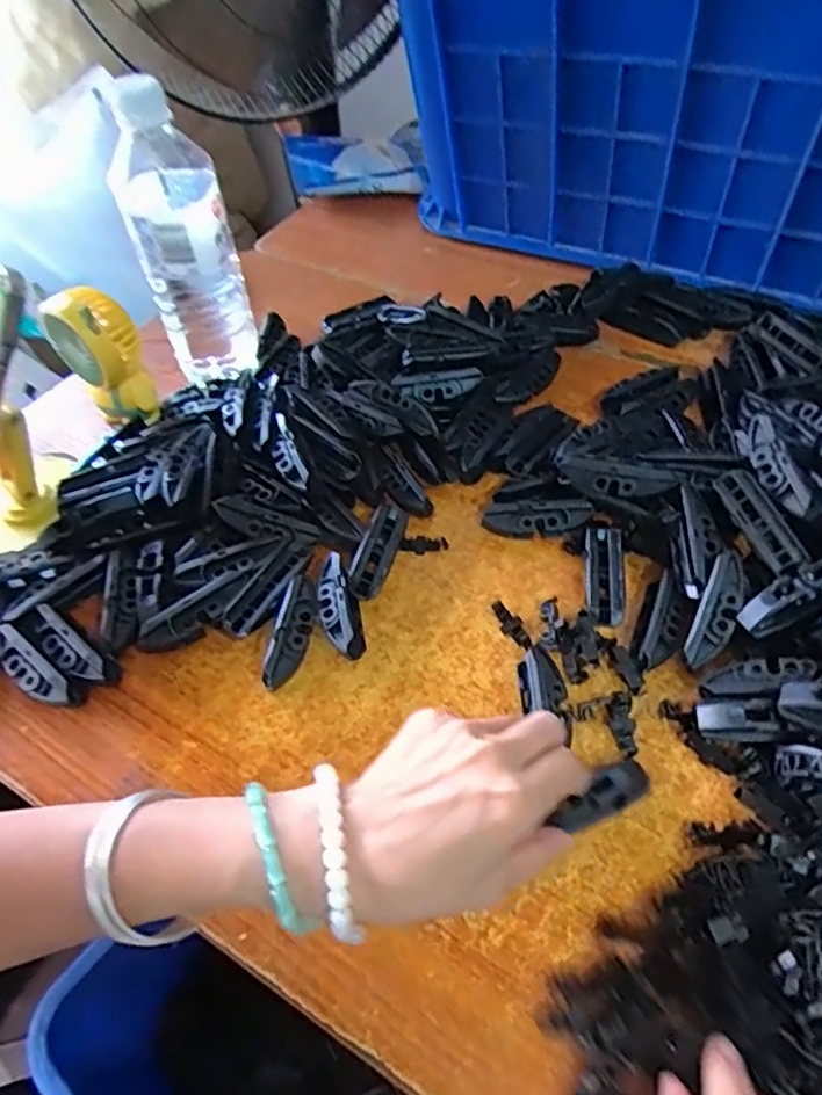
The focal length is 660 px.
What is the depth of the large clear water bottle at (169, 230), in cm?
47.6
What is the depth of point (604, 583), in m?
0.401
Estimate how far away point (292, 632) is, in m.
0.383
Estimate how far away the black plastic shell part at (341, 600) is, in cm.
40.1
